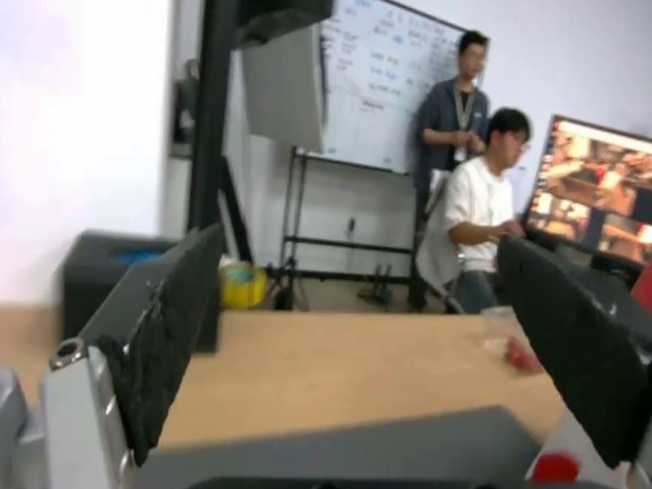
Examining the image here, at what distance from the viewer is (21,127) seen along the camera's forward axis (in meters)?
0.489

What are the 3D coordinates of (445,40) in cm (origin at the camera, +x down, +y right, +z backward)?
(-122.4, 95.0, -284.3)

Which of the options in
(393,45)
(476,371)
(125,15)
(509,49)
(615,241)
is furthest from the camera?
(509,49)

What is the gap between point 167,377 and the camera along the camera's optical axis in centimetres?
9.3

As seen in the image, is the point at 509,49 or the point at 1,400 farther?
the point at 509,49

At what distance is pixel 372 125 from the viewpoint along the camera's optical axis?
116.41 inches

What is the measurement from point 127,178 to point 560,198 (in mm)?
1493

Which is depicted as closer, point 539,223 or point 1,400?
point 1,400

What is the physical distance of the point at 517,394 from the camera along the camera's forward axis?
635 mm

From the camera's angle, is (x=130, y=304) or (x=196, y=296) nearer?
(x=130, y=304)

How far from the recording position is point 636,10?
354.7 cm

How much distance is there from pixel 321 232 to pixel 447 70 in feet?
4.755

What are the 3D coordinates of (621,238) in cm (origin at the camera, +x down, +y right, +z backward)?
(-1.6, 109.8, -130.6)

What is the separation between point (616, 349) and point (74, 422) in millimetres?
110

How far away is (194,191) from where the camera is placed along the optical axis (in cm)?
73.0

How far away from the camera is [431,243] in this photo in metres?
2.218

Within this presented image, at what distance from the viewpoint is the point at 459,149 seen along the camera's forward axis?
8.803 feet

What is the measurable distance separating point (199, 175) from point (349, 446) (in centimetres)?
47.3

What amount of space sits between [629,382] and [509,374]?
27.59 inches

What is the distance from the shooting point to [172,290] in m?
0.095

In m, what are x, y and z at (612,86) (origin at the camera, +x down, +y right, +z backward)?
(-1.239, 3.001, -3.683)

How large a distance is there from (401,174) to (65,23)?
9.450 ft

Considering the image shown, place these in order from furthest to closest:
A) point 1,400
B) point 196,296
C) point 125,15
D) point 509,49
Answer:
point 509,49, point 125,15, point 196,296, point 1,400
